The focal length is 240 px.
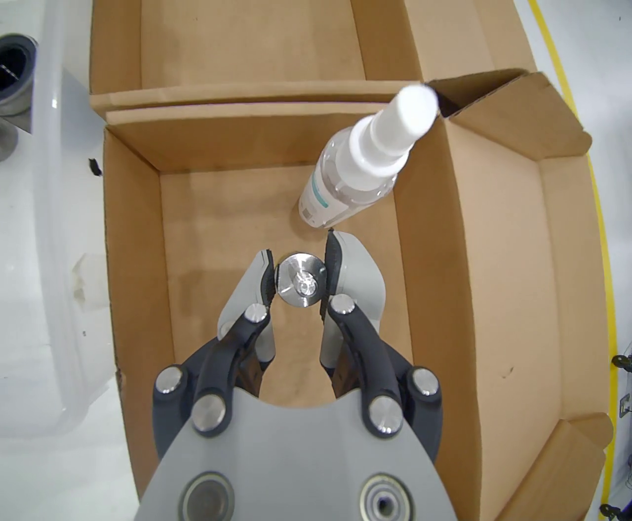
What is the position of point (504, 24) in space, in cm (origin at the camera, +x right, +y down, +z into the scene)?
(26.2, -30.1, 27.1)

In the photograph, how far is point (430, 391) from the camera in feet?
0.220

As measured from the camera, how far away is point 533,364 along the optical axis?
0.202 m

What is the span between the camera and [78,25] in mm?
172

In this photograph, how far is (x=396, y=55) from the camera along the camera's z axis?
6.86 inches

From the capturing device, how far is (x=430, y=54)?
0.547 ft

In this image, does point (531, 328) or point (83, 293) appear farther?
point (531, 328)

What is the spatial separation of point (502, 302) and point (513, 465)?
14.7 centimetres

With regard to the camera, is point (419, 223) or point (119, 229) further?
point (419, 223)

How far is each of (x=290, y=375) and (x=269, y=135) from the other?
0.190 meters

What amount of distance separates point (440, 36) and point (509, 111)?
90 millimetres

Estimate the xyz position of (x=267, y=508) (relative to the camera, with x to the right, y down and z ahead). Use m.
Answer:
(-0.008, 0.051, 0.043)

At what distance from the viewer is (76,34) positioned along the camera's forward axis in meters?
0.171

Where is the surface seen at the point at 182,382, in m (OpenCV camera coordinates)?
(-0.038, 0.039, 0.070)

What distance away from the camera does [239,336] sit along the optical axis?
0.261 feet

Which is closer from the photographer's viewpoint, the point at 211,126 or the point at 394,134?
the point at 394,134

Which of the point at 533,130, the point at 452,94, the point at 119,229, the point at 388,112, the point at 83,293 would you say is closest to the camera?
the point at 388,112

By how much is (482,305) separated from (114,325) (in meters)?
0.229

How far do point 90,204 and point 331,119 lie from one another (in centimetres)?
15.1

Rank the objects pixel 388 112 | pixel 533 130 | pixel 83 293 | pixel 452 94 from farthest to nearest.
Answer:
pixel 533 130 → pixel 452 94 → pixel 83 293 → pixel 388 112

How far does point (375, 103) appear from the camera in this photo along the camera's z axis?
0.150 metres

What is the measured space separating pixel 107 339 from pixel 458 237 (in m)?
0.223

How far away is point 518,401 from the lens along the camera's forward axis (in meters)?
0.183
